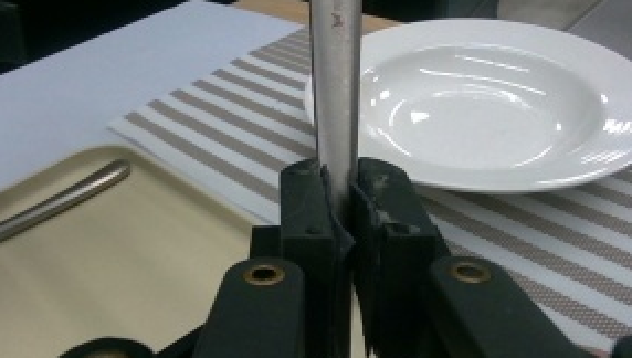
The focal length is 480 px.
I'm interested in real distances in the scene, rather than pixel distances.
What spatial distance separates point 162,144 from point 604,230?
0.925 ft

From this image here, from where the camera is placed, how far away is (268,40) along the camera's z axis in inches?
18.92

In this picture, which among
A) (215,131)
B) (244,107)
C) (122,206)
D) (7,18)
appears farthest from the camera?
(244,107)

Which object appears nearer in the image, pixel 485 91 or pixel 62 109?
pixel 485 91

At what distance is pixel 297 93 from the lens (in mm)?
393

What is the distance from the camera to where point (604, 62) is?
326mm

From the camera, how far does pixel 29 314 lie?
0.749 ft

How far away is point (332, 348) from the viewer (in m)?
0.084

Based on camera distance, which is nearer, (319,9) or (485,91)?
(319,9)

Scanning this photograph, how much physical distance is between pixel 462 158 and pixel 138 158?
0.208 m

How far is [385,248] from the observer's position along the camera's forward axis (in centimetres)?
7.7

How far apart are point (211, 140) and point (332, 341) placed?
281mm

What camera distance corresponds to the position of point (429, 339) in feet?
0.255

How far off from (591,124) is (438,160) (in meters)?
0.089

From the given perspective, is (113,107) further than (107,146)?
Yes

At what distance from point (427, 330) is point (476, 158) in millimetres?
239

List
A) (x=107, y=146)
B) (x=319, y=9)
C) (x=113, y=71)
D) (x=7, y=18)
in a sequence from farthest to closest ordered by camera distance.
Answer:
(x=113, y=71) → (x=107, y=146) → (x=7, y=18) → (x=319, y=9)

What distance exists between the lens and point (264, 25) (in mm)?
517

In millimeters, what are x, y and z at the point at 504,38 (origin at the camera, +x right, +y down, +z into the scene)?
(142, -105, 371)

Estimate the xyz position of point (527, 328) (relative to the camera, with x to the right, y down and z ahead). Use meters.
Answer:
(0.027, 0.019, 0.062)

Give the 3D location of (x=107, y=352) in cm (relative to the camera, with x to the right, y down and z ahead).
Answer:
(-2.7, 2.2, 5.9)

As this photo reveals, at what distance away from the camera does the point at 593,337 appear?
0.203m

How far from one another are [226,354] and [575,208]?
260 millimetres
